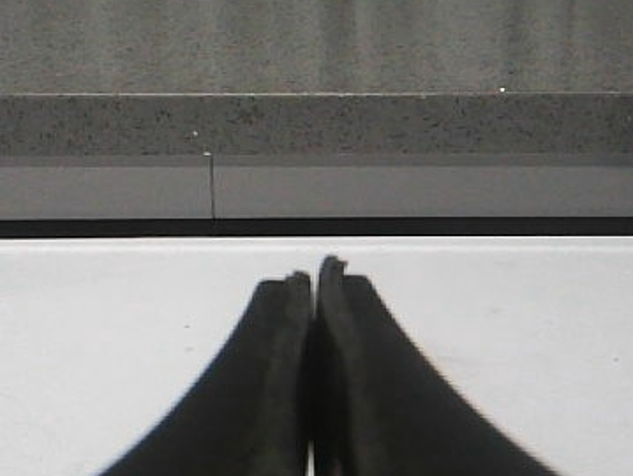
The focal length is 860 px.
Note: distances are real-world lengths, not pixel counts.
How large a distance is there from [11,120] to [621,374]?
0.360 m

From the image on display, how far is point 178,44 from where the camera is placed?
1.946 ft

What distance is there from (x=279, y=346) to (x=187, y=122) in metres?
0.418

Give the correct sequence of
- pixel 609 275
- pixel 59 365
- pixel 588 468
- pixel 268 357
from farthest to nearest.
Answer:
pixel 609 275 > pixel 59 365 > pixel 588 468 > pixel 268 357

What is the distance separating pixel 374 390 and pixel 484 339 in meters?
0.376

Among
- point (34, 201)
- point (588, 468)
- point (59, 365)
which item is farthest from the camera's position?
point (34, 201)

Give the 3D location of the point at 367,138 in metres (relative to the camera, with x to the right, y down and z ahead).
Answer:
(0.031, -0.059, 0.513)

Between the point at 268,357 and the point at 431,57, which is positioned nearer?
the point at 268,357

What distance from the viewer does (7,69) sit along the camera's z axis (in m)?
0.542

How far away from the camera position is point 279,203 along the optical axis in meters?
0.547

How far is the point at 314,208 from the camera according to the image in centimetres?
54.9

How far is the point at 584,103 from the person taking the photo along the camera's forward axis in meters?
0.503

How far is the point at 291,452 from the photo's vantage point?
0.087 metres

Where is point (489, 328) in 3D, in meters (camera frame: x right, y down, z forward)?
(0.090, 0.047, 0.462)

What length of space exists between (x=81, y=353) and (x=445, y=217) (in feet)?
0.784

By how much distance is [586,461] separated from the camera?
0.380 meters

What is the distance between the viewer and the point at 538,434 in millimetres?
394

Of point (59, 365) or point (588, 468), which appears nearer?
point (588, 468)

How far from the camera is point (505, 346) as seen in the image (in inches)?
17.64

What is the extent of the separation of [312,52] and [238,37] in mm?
64

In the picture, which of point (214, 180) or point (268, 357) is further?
point (214, 180)

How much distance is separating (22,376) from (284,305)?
347mm

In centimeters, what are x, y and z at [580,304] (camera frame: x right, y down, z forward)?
(14.5, 3.5, 48.3)
